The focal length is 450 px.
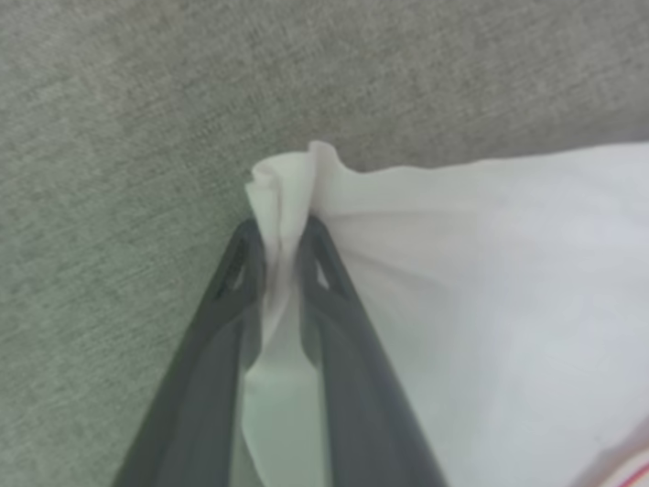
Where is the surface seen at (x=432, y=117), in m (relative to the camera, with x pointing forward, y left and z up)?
(0.096, -0.023, 0.027)

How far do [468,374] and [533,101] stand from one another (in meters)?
0.065

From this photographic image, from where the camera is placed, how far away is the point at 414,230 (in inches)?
3.97

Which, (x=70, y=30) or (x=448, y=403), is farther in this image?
(x=448, y=403)

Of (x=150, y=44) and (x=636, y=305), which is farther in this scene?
(x=636, y=305)

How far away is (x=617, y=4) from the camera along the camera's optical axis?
90 mm

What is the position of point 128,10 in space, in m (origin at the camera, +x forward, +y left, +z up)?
(0.083, 0.039, 0.046)

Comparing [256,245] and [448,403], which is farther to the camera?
[448,403]

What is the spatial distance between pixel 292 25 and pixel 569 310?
0.090 meters

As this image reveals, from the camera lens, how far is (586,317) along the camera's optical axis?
0.361 ft

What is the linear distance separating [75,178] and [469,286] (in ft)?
0.297

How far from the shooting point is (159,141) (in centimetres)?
9.2

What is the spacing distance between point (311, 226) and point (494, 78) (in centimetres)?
5.0

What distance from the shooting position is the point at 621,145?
0.327ft

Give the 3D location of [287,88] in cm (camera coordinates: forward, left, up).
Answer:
(9.1, 0.8, 3.2)

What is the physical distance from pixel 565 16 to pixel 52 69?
106mm

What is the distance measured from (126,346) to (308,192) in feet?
0.190

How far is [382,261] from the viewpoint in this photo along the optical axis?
10.2 cm

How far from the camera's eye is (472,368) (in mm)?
113

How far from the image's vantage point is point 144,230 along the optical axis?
0.099 metres

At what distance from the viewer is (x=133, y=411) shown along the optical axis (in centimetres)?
11.6
